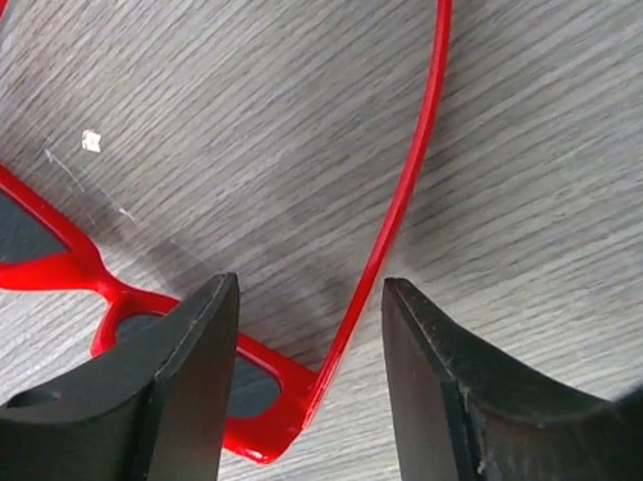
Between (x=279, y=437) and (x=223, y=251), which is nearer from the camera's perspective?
(x=279, y=437)

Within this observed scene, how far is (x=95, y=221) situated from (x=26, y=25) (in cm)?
6.4

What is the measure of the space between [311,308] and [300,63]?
0.069 metres

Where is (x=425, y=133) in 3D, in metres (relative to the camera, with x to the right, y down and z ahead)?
(0.025, -0.025, 0.141)

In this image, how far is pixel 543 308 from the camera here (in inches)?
5.83

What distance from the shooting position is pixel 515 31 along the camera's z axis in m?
0.127

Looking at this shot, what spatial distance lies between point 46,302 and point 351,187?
0.435ft

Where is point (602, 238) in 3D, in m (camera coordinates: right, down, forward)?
(0.064, -0.001, 0.136)

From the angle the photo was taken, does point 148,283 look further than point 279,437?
Yes

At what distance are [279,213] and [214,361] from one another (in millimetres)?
63

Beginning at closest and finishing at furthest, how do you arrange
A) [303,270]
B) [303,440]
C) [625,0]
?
[625,0] → [303,270] → [303,440]

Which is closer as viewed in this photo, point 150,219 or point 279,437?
point 279,437

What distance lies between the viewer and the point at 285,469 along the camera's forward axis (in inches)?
8.05

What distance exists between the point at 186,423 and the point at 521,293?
0.092 meters

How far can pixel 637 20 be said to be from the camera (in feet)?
0.386

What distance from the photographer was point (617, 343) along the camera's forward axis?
0.473ft

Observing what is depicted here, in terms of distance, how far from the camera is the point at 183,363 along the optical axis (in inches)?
3.57

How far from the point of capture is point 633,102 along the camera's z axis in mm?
124

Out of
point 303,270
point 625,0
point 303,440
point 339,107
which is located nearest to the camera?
point 625,0

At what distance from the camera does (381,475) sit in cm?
18.9

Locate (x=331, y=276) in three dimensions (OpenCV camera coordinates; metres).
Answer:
(0.003, 0.010, 0.168)

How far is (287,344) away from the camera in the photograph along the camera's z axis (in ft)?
0.603

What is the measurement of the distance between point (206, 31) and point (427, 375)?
110 millimetres
